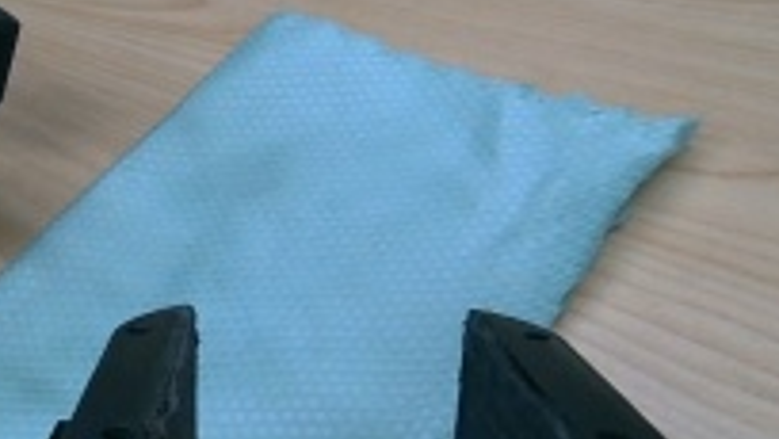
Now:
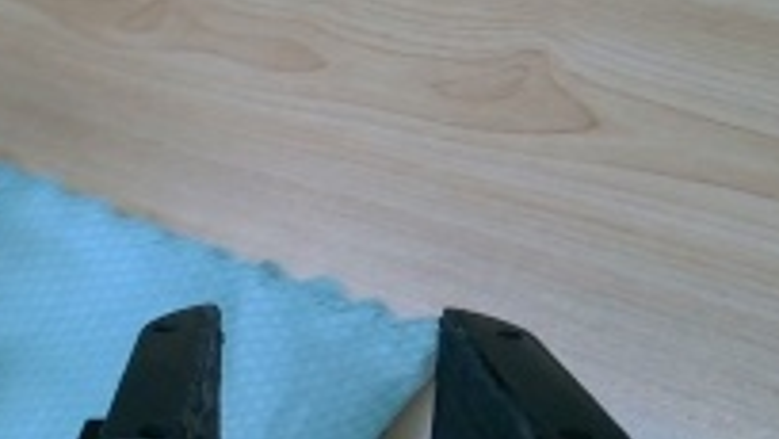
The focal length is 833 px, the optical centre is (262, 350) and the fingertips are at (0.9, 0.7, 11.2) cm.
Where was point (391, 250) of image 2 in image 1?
[630, 80]
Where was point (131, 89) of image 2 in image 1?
out of view
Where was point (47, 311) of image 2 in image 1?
[326, 118]
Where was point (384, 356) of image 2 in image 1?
[634, 142]
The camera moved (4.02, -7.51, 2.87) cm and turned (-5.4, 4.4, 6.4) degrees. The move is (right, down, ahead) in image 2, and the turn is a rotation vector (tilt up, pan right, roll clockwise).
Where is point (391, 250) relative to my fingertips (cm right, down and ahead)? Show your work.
Same point in image 1: (630, 80)
Lens distortion: small
Corrected for the turn = (630, 80) rotated by (5.4, -4.4, -6.4) degrees = (532, -37)
Parallax in y = -37 - 250 = -287 px
Pixels from centre = -37 - 350 = -387 px
Depth = (focal length * move down - pixels from centre * move ahead) / parallax = (833 * (-7.51) - (-387) * 2.87) / (-287) = (-6255.83 - (-1110.69)) / (-287) = -5145.14 / (-287) = 17.9 cm
Right of the camera = (x - centre x) * depth / focal length = (391 - 262) * 17.9 / 833 = 2.8 cm
Down from the camera = (y - centre y) * depth / focal length = (250 - 350) * 17.9 / 833 = -2.1 cm
From the fingertips = (right, down, depth) - fingertips = (2.8, -2.1, 17.9) - (0.9, 0.7, 11.2) = (1.9, -2.8, 6.7) cm
Is that point where the fingertips would close? no
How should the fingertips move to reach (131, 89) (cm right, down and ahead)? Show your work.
Same point in image 1: out of view, so can't triangulate
Depth by eye: about 21.9 cm
Right of the camera = (x - centre x) * depth / focal length = (131 - 262) * 21.9 / 833 = -3.4 cm
Down from the camera = (y - centre y) * depth / focal length = (89 - 350) * 21.9 / 833 = -6.9 cm
From the fingertips = (right, down, depth) - fingertips = (-3.4, -6.9, 21.9) - (0.9, 0.7, 11.2) = (-4.3, -7.6, 10.7) cm
Is that point where the fingertips would close? no
